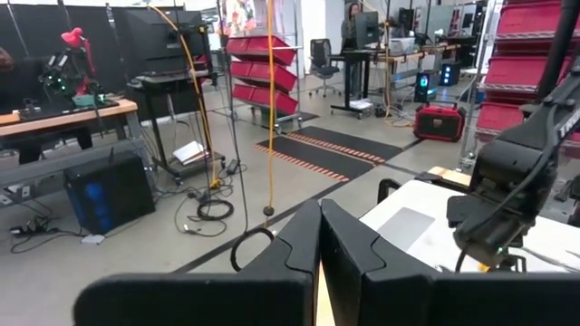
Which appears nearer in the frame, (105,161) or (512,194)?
(512,194)

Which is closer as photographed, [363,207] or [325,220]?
[325,220]

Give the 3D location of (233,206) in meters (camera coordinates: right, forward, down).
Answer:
(-0.480, 2.393, 0.327)

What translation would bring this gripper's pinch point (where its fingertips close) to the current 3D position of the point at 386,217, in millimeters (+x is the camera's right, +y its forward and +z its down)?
(217, 599, 106)

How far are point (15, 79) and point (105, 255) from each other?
1.379m

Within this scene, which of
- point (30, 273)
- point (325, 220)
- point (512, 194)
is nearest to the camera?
point (325, 220)

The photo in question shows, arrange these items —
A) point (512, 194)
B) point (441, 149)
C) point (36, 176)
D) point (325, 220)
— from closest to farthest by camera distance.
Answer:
point (325, 220), point (512, 194), point (36, 176), point (441, 149)

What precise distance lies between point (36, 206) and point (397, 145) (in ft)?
11.560

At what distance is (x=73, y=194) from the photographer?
197.0 cm

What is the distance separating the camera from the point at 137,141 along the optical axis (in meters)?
2.337

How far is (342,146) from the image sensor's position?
3385 millimetres

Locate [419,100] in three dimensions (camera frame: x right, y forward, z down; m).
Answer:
(2.068, 4.771, -1.059)

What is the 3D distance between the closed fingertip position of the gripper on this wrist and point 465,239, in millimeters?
357

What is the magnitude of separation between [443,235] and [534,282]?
2.121ft

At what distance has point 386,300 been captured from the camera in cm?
5.0

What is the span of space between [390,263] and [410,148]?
3.413 m

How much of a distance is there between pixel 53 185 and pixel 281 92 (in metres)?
2.467

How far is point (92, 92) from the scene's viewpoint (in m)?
2.207

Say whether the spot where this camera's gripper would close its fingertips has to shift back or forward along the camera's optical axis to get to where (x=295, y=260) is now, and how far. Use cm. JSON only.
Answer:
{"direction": "back", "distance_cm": 4.7}

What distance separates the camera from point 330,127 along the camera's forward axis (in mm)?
3986

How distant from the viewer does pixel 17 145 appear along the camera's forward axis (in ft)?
6.610

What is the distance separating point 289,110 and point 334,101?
1.506 metres

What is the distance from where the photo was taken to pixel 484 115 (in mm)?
2267

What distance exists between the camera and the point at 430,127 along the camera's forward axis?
332.4 cm

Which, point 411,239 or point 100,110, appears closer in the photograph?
point 411,239

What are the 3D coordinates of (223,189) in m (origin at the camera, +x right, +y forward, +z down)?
(-0.621, 2.646, 0.215)

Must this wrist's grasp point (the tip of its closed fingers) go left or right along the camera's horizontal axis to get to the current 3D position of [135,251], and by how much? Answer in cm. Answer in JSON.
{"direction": "left", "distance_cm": 107.1}
